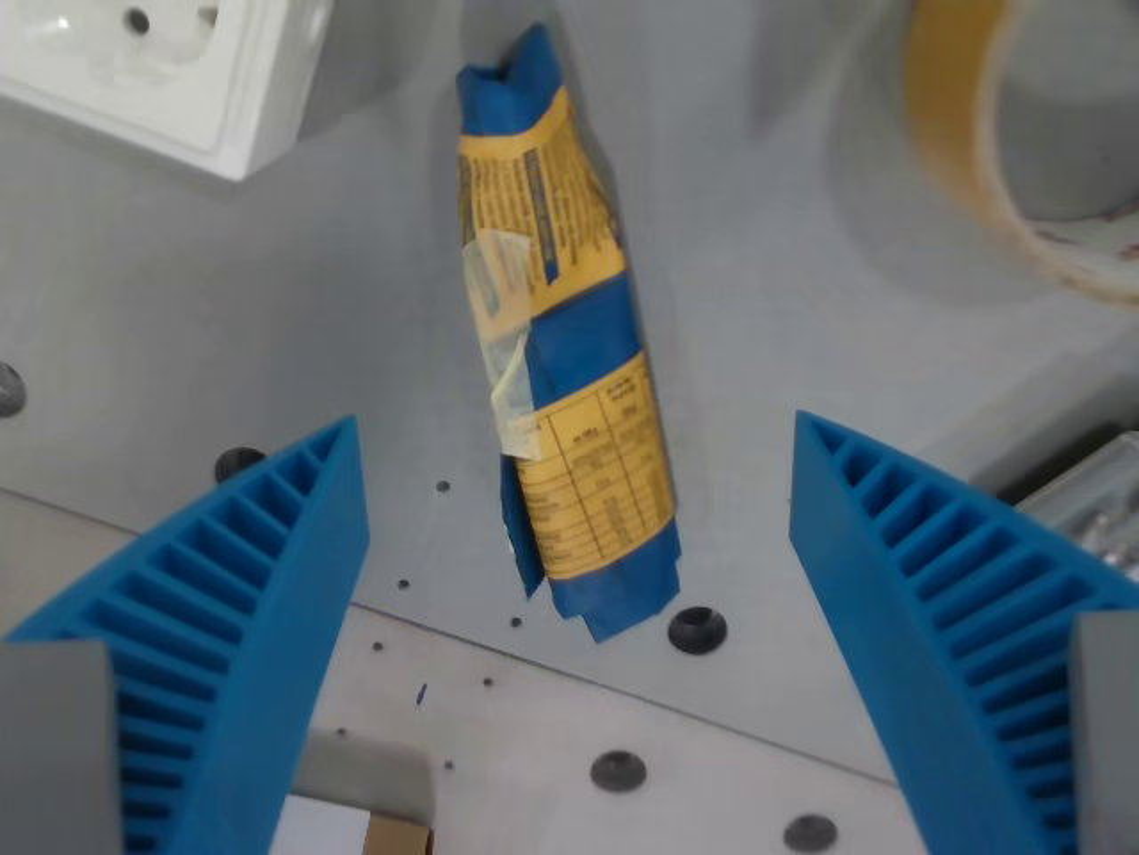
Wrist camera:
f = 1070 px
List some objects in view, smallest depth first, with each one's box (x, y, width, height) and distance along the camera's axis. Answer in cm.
1. white power socket: [0, 0, 335, 180]; 21.5 cm
2. yellow tape roll: [906, 0, 233, 306]; 22.3 cm
3. blue and yellow wrapper: [457, 27, 223, 614]; 27.6 cm
4. clear plastic case: [1018, 431, 121, 150]; 28.8 cm

